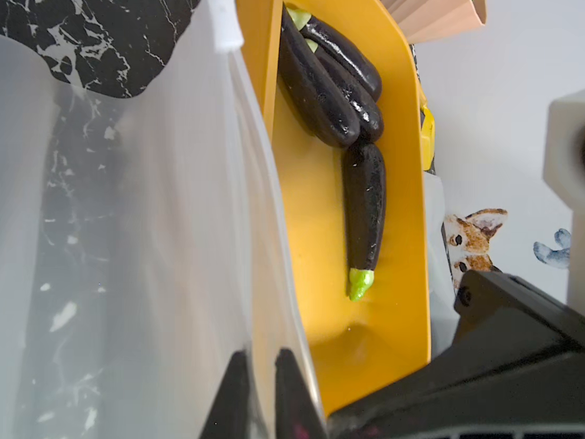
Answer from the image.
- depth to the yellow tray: 36 centimetres
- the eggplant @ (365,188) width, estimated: 4 centimetres
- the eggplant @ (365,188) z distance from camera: 37 centimetres
